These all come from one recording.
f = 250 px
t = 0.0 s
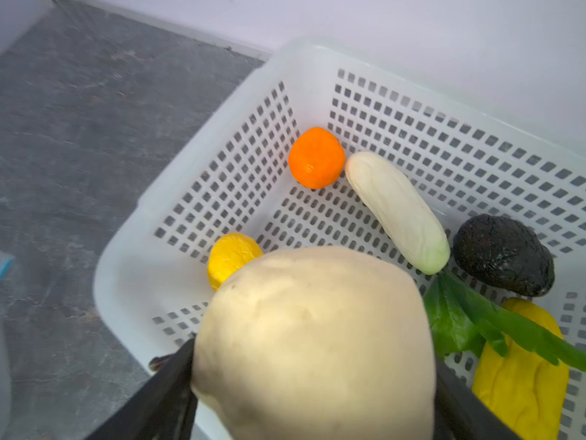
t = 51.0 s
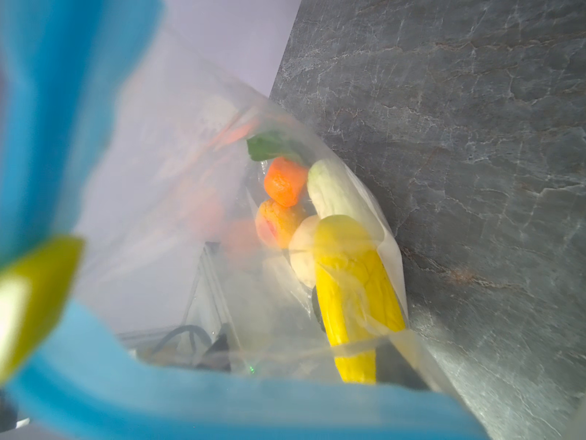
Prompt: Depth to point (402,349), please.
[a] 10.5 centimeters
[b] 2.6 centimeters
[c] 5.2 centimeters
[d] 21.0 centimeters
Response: d

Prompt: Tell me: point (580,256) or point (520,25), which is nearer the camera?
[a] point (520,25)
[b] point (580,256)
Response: b

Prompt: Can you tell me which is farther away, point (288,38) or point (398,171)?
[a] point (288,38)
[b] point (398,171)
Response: a

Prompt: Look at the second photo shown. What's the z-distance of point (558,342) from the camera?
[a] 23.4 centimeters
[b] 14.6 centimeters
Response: b

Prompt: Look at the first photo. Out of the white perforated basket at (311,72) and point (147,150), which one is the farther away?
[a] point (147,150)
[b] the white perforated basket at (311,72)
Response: a

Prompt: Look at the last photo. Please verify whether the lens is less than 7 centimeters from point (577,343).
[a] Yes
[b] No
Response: b

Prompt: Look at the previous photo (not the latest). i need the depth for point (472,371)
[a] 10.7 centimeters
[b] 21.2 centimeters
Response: b

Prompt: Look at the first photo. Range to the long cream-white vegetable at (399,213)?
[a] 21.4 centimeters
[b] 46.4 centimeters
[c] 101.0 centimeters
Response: a

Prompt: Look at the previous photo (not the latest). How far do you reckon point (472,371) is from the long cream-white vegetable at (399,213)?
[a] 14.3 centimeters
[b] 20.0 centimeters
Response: a

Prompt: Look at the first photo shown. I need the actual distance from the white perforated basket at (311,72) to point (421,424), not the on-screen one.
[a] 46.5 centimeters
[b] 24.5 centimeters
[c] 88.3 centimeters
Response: b

